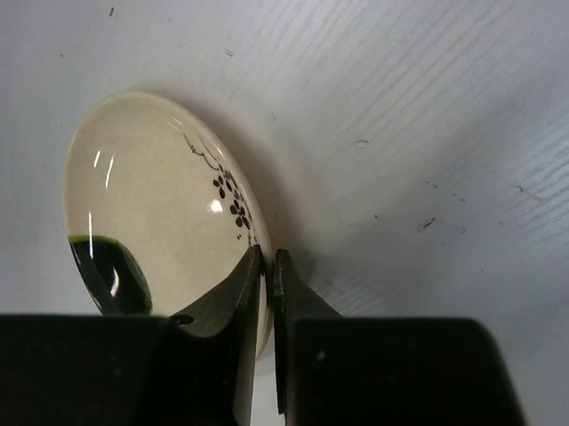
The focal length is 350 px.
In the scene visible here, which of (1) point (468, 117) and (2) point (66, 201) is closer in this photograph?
(1) point (468, 117)

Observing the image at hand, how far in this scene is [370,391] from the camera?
0.031 metres

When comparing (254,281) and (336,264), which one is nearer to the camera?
(254,281)

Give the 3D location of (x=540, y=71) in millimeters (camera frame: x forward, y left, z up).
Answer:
(92, -68, 39)

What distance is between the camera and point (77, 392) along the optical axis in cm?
3.0

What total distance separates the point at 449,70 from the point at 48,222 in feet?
0.889

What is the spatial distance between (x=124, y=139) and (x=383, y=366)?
17.6 centimetres

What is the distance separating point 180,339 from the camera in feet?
0.116

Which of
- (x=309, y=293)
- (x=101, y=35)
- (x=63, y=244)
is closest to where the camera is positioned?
(x=309, y=293)

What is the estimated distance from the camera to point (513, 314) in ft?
0.372

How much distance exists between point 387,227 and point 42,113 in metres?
0.218

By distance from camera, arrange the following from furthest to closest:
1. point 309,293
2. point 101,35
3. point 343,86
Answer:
point 101,35, point 343,86, point 309,293

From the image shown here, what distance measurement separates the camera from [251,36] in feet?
0.425

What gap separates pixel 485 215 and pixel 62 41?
0.217 metres

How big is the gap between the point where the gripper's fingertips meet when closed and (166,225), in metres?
0.064

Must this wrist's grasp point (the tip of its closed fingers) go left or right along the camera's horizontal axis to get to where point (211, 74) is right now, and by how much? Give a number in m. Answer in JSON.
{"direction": "left", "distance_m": 0.024}

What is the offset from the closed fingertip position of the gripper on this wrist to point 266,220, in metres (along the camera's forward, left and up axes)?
(0.002, 0.002, 0.016)

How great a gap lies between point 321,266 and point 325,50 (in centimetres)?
8.1

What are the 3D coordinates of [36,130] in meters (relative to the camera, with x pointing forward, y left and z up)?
(0.222, 0.160, 0.057)

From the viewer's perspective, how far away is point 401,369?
0.105 feet

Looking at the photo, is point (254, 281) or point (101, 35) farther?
point (101, 35)

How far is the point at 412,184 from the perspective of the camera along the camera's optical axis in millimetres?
115

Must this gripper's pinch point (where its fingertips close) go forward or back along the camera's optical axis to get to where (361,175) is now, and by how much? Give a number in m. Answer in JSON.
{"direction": "back", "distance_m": 0.026}

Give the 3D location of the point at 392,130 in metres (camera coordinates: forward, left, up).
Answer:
(0.114, -0.035, 0.029)

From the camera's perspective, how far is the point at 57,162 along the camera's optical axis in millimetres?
222

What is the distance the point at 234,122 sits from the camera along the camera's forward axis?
144 mm
